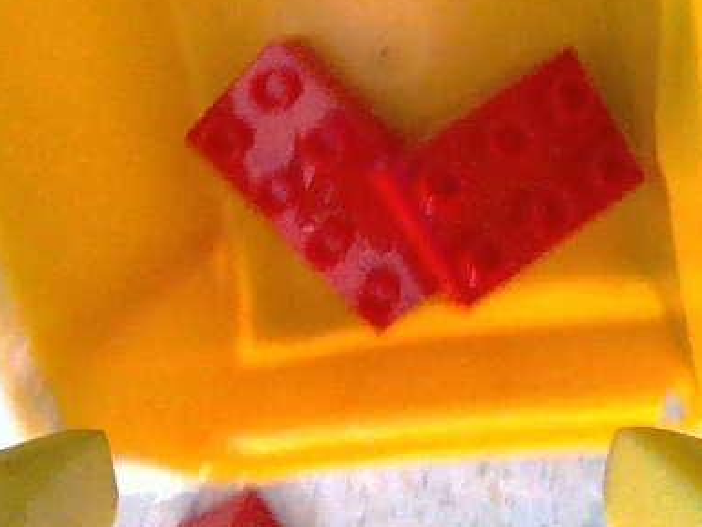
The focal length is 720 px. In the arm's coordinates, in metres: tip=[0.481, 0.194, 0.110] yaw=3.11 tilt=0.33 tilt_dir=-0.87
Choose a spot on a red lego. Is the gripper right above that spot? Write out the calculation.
Red lego: pixel (290, 135)
Going straight down, the gripper lands at: (422, 298)
Offset right in the picture ~ -0.029 m
Offset up in the picture ~ 0.034 m
Picture right, in the arm's axes = (cos(yaw), sin(yaw)) = (cos(3.11), sin(3.11)) = (-1.000, 0.032)
Picture up, in the arm's axes = (-sin(yaw), cos(yaw)) = (-0.032, -1.000)
Move = offset right * picture right + offset up * picture up = -0.029 * (-1.000, 0.032) + 0.034 * (-0.032, -1.000) = (0.028, -0.035) m
New position = tip + move = (0.481, 0.194) + (0.028, -0.035) = (0.509, 0.159) m
Distance to move = sqrt(0.028**2 + (-0.035)**2) = 0.045 m
Lined up (within 0.02 m)? 0.045 >= 0.02, so no
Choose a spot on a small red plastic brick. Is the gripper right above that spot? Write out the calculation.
Small red plastic brick: pixel (509, 181)
Going straight down, the gripper lands at: (422, 298)
Offset right in the picture ~ 0.017 m
Offset up in the picture ~ 0.029 m
Picture right, in the arm's axes = (cos(yaw), sin(yaw)) = (cos(3.11), sin(3.11)) = (-1.000, 0.032)
Picture up, in the arm's axes = (-sin(yaw), cos(yaw)) = (-0.032, -1.000)
Move = offset right * picture right + offset up * picture up = 0.017 * (-1.000, 0.032) + 0.029 * (-0.032, -1.000) = (-0.018, -0.028) m
New position = tip + move = (0.481, 0.194) + (-0.018, -0.028) = (0.463, 0.166) m
Distance to move = sqrt((-0.018)**2 + (-0.028)**2) = 0.033 m
Lined up (within 0.02 m)? 0.033 >= 0.02, so no
